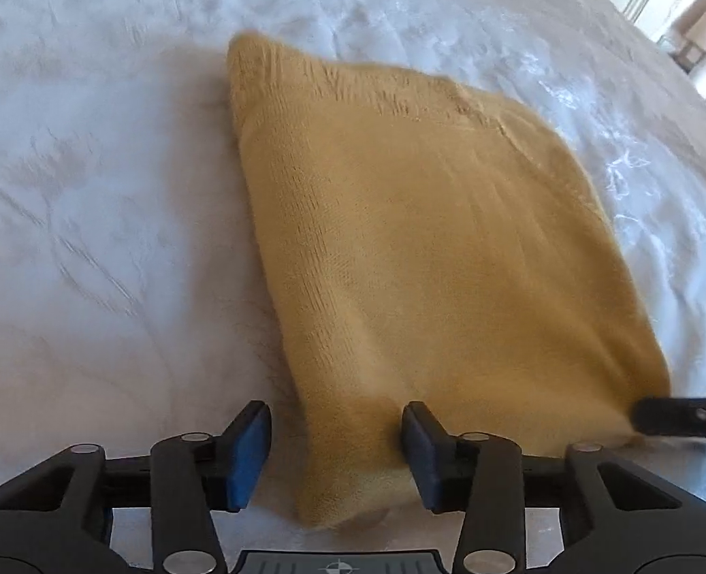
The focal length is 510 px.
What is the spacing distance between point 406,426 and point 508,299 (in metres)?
0.085

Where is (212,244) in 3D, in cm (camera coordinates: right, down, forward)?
(-5.1, -1.5, 17.9)

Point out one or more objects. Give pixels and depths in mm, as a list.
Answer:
- folded mustard-yellow knit garment (426, 251): 182 mm
- white bedspread (3, 150): 164 mm

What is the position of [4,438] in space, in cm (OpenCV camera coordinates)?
(-9.4, 4.0, 10.8)

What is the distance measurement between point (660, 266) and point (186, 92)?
1.080 feet

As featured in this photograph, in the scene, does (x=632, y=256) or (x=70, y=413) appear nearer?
(x=70, y=413)

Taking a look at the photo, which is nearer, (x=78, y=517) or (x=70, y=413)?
(x=78, y=517)

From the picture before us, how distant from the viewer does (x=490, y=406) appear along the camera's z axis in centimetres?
15.9

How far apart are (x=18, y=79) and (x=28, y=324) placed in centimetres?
14.5

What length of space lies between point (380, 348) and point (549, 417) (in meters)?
0.068

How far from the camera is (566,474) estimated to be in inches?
3.38

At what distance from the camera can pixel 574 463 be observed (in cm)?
8.5

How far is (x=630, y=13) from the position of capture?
4.155 feet

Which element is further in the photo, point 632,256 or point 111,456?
point 632,256

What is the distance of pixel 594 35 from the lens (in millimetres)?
816

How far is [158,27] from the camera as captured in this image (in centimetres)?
27.0

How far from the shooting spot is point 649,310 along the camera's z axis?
0.279 m

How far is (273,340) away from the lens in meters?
0.164
